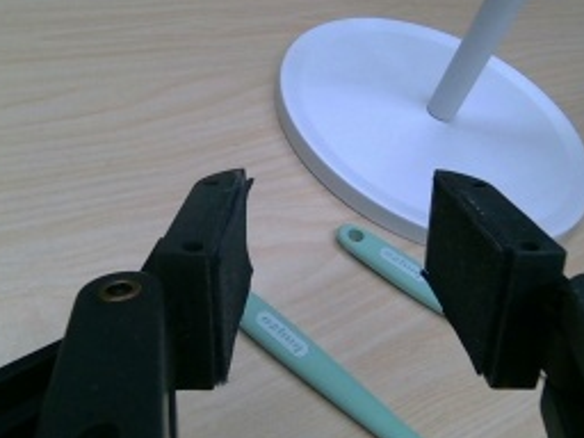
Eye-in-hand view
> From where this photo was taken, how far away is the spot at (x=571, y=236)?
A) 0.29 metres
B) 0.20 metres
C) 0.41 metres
A
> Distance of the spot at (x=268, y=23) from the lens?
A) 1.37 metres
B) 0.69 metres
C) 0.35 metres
C
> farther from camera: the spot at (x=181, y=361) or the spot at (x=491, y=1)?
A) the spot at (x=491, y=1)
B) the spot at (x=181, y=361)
A
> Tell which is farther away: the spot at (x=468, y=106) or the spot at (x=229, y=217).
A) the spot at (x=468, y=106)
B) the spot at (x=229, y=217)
A
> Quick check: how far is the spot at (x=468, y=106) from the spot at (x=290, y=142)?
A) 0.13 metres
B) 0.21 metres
A
